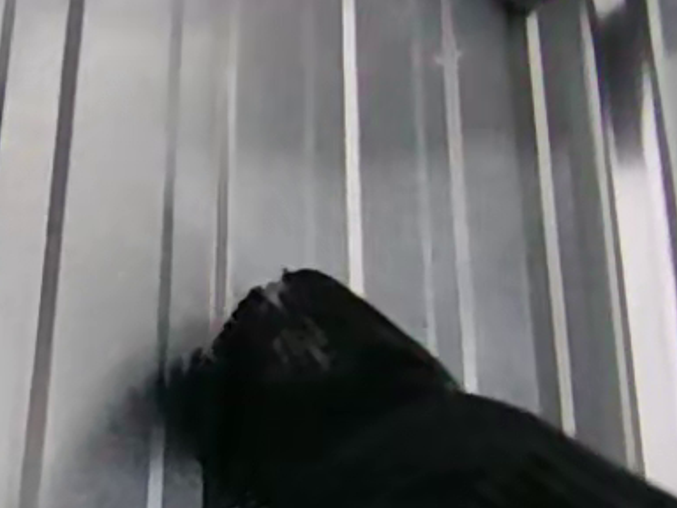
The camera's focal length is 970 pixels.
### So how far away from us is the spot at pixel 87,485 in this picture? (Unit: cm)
11.0 cm

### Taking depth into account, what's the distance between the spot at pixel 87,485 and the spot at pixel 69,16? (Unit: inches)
2.6 in

